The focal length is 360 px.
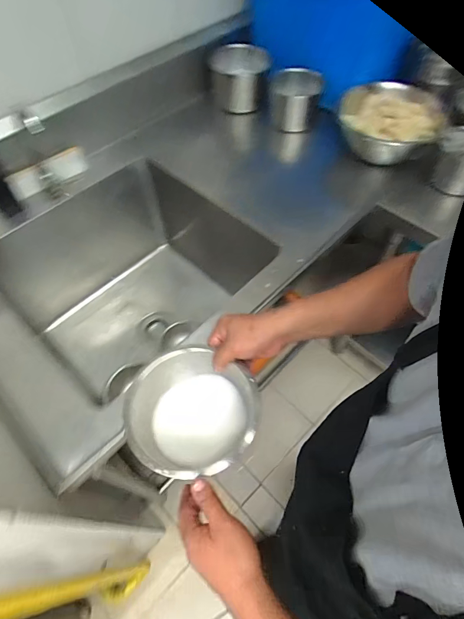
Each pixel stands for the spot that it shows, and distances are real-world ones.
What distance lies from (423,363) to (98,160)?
924mm

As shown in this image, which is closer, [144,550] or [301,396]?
[144,550]

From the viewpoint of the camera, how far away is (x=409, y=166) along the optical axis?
0.889 m

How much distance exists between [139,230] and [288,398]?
32.86 inches

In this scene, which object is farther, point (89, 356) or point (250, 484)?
point (250, 484)

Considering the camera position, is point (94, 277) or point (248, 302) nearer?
point (248, 302)

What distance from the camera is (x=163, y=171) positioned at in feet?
3.322

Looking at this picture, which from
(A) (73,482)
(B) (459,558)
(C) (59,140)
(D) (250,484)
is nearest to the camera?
(B) (459,558)

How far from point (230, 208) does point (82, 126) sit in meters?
0.531

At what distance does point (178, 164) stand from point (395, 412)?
996 mm

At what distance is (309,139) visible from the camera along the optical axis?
979mm

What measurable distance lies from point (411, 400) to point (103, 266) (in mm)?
1053

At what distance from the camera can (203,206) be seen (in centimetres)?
118.4

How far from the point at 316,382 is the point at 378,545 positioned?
1178 millimetres

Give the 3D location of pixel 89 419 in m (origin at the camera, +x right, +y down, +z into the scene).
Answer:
(-0.240, 0.186, 0.609)

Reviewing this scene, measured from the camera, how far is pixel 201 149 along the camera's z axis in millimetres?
1087

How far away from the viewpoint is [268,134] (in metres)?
1.043

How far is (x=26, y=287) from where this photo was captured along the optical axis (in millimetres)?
1050

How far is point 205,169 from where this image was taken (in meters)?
1.114

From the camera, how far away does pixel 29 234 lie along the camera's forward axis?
96.8 centimetres

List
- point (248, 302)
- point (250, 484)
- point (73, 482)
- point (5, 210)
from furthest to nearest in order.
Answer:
point (250, 484)
point (5, 210)
point (248, 302)
point (73, 482)

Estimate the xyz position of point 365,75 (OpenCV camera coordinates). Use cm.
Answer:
(42.6, -74.9, 115.6)

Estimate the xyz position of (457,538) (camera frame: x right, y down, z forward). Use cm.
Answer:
(12.9, 13.1, 20.6)
